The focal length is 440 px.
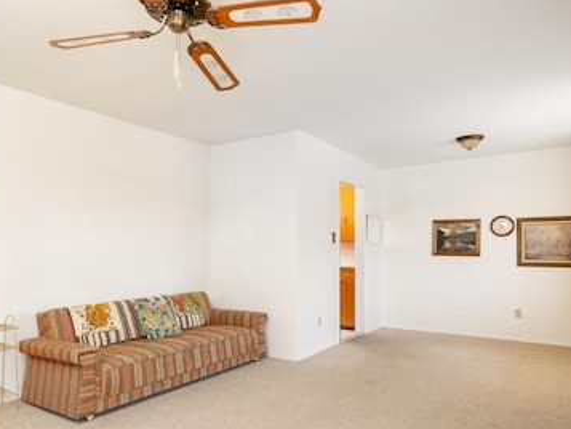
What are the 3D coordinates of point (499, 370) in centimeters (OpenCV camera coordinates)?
(223, 164, 462)

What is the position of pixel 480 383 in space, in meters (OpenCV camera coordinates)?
(1.83, 1.61, 4.16)

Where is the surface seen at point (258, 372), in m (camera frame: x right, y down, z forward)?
(-0.29, 1.64, 4.44)

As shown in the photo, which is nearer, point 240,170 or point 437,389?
point 437,389

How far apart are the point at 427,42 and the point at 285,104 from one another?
4.96 ft

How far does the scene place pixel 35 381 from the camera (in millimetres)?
3340

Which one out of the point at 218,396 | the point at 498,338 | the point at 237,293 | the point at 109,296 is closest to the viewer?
the point at 218,396

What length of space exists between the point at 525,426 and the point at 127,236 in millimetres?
3922

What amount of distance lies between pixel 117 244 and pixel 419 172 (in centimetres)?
481

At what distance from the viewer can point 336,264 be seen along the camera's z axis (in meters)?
5.79

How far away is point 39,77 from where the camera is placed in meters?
3.43

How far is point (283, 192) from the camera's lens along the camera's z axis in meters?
5.11

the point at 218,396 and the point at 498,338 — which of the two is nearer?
the point at 218,396

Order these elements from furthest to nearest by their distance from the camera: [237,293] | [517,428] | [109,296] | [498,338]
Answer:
[498,338]
[237,293]
[109,296]
[517,428]

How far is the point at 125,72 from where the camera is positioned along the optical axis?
3363 mm

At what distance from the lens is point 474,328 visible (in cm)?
651

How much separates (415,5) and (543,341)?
5.29m

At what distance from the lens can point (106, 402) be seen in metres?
3.17

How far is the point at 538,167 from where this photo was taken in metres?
6.23

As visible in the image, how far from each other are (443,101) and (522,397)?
269 centimetres

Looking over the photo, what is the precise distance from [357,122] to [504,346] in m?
3.57

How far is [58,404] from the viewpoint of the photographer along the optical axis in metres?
3.14

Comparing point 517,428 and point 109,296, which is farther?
point 109,296
